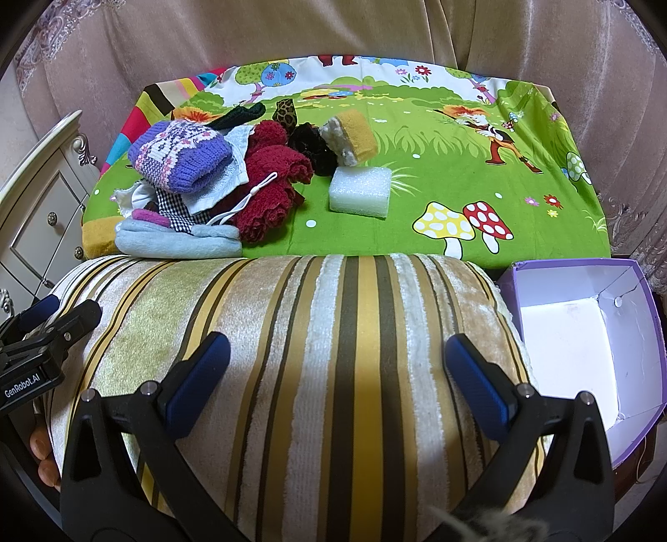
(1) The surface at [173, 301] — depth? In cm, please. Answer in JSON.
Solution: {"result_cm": 12.6}
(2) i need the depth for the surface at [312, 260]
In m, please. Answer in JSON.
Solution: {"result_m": 0.162}
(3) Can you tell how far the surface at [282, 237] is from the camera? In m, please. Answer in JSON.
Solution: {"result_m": 0.239}
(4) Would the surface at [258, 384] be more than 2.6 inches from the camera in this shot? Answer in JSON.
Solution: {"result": true}
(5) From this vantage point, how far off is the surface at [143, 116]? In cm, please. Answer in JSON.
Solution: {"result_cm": 34.5}
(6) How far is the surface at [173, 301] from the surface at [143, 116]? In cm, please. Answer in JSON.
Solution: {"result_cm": 48.2}
